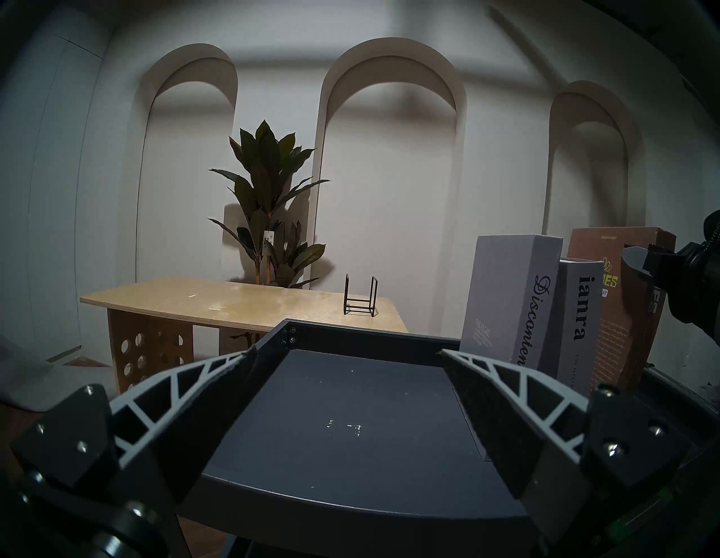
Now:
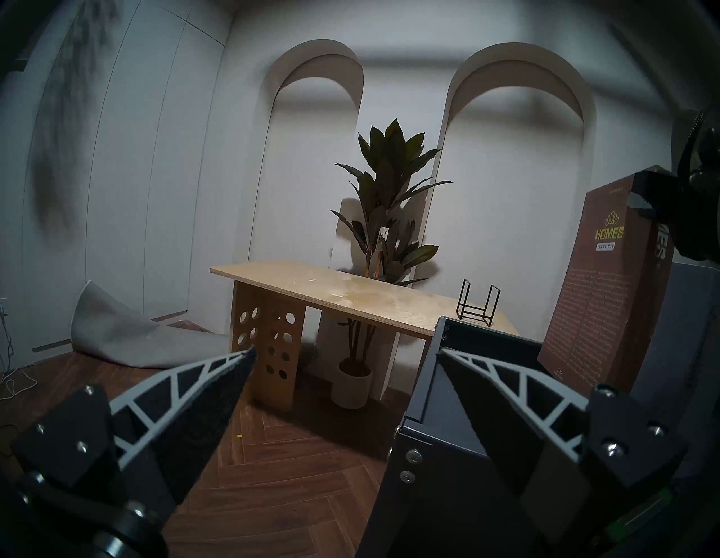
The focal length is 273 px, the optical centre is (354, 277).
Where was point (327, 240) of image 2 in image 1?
[214, 250]
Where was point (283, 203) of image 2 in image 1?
[165, 215]
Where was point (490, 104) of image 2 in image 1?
[367, 101]
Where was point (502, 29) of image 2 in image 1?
[375, 25]
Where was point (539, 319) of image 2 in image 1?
[430, 301]
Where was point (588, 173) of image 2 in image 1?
[460, 160]
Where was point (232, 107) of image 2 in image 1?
[107, 119]
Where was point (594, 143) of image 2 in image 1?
[464, 131]
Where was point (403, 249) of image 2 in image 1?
[292, 251]
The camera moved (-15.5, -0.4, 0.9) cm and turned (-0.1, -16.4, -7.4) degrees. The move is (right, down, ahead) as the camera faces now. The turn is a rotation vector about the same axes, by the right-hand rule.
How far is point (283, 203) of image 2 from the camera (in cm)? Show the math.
Same point in image 1: (165, 215)
Lens distortion: too large to triangulate
Estimated depth ≈ 198.5 cm
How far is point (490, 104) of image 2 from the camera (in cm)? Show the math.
Same point in image 1: (367, 101)
Lens distortion: too large to triangulate
Estimated depth ≈ 145.2 cm
